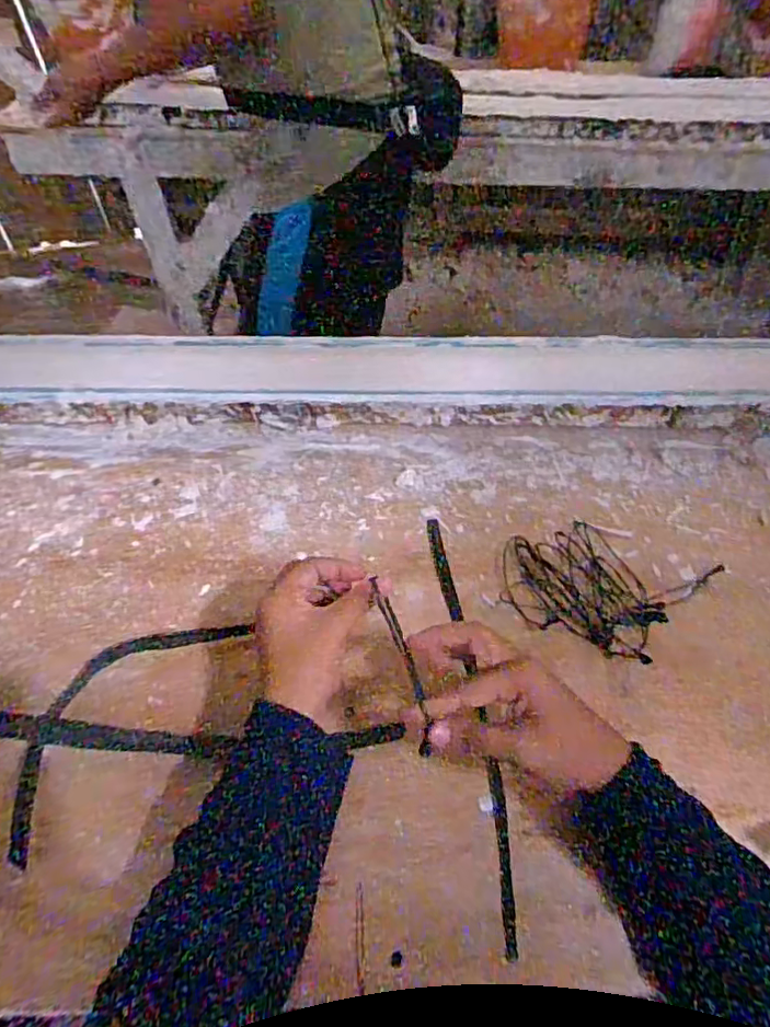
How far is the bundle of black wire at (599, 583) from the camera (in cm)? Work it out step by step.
Edge pixels: (506, 540), (690, 597)
Physical size ≈ 16.7 cm
Size in the image = √((690 − 506)² + (597 − 540)²) = 193 px
Focal length ≈ 630 px
Depth = focal length × physical size / size in the image = 630 × 16.7 / 193 = 54.5 cm
